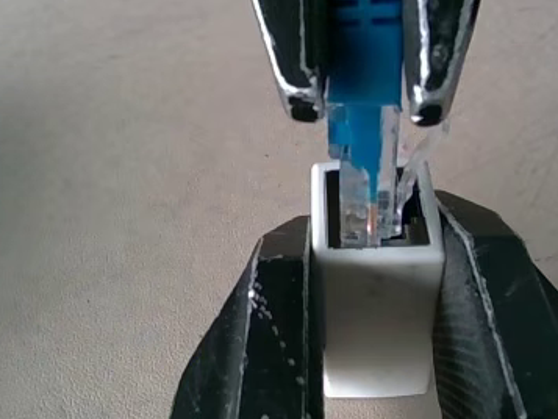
If I'm looking through this camera, how far away is the point at (53, 341)? No need to be exact. Tell me briefly.
Roughly 5 inches.

Distance from camera: which is greater, the point at (421, 179) or the point at (490, 368)? Tell me briefly.
The point at (421, 179) lies farther out.

distance from the point at (421, 179) to the point at (53, 341)? No need to be exact. Tell me briefly.
approx 3 inches

depth check: the point at (463, 388) vs the point at (507, 174), which is farther
Tell me briefly.
It's the point at (507, 174).

Compute the norm of the vector from the point at (480, 214) to the point at (116, 153). No need to be exact. Tell me briefly.
I get 4 inches.

how far away is the point at (116, 153) from the camera in this shot
No need to be exact. Tell me briefly.
Estimated at 6 inches.

The point at (480, 214) — depth? No need to be exact. Tell me briefly.
I'd say 3 inches.

